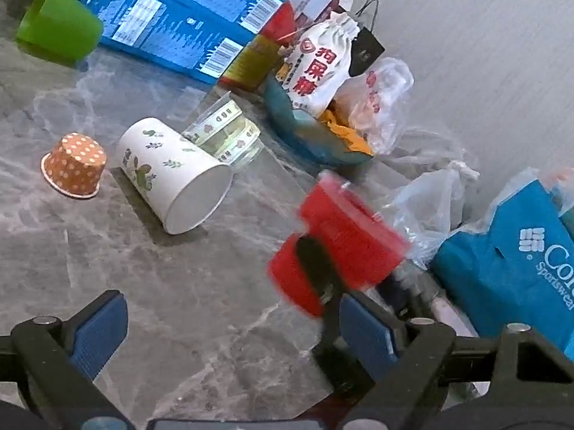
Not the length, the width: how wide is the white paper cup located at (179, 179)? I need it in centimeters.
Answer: Roughly 5.7 centimetres.
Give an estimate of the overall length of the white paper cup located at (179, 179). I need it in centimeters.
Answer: Roughly 9.5 centimetres.
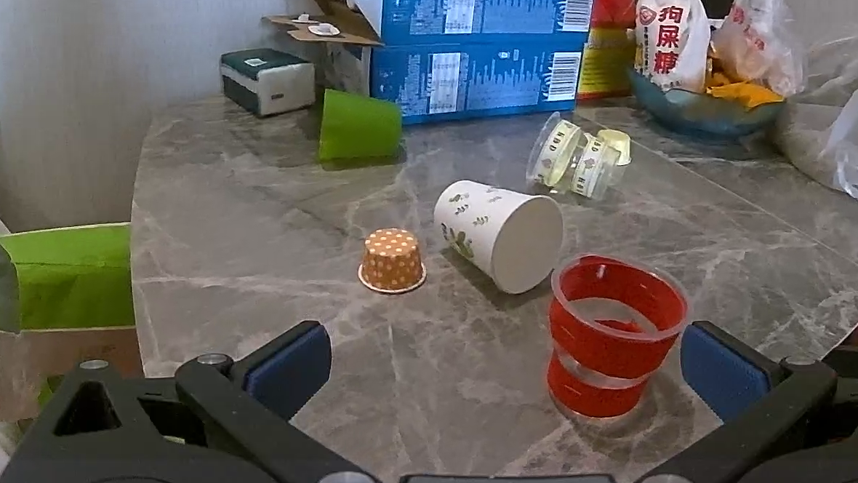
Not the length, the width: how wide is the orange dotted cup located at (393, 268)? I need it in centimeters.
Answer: Roughly 4.1 centimetres.
